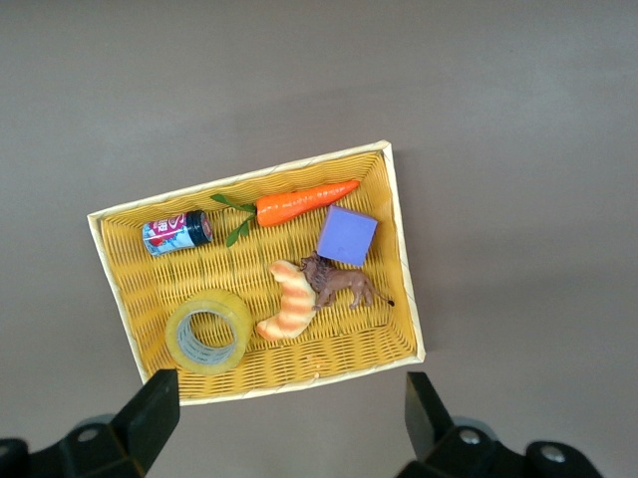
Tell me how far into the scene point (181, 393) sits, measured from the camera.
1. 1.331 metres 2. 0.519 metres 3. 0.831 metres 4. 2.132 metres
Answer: 2. 0.519 metres
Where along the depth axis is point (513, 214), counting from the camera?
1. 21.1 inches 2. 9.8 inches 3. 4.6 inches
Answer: 1. 21.1 inches
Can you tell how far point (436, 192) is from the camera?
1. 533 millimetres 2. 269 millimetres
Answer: 1. 533 millimetres
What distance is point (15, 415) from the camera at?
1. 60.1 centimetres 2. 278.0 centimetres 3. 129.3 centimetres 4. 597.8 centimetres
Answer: 1. 60.1 centimetres
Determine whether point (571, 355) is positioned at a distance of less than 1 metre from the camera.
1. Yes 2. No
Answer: 1. Yes
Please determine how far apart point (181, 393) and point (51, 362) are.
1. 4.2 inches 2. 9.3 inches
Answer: 2. 9.3 inches
